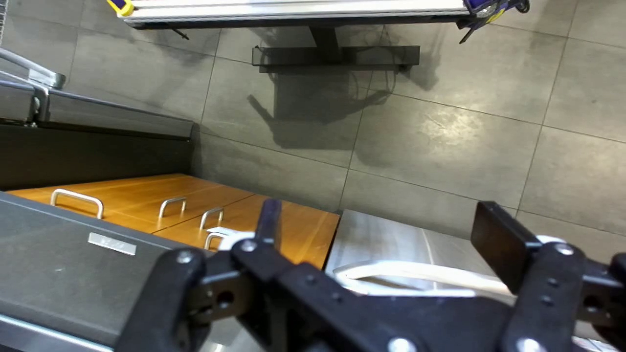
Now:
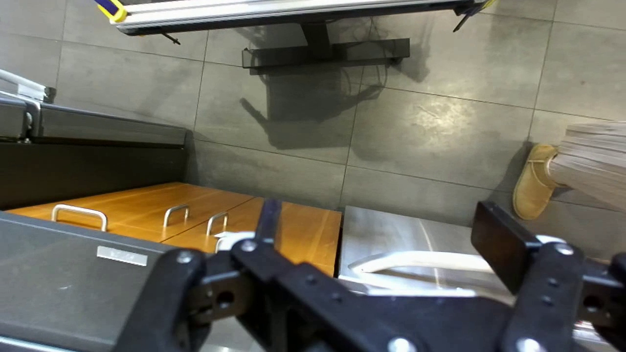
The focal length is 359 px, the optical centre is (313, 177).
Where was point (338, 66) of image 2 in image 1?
[347, 69]
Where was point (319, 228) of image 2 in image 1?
[314, 230]
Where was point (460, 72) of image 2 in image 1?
[470, 83]
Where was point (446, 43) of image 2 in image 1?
[457, 53]
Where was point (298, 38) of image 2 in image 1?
[307, 40]
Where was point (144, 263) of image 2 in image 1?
[132, 252]
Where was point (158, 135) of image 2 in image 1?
[164, 126]
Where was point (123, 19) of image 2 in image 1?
[130, 13]
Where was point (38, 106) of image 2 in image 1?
[46, 92]
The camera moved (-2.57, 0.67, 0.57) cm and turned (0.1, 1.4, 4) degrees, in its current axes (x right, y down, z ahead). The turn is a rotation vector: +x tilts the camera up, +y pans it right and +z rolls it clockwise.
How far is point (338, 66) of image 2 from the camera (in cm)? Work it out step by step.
Match in image 1: (347, 69)
Lens distortion: small
With the camera's turn undone = (347, 69) rotated by (-0.1, -1.4, -4) degrees = (331, 68)
Shift in x = 331 - 338 = -7 px, too small to triangulate
Estimated depth: about 122.4 cm
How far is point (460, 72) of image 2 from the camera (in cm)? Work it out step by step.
Match in image 1: (470, 83)
Lens distortion: small
With the camera's turn undone = (470, 83) rotated by (-0.1, -1.4, -4) degrees = (453, 74)
Shift in x = 453 - 460 = -7 px, too small to triangulate
Estimated depth: about 120.6 cm
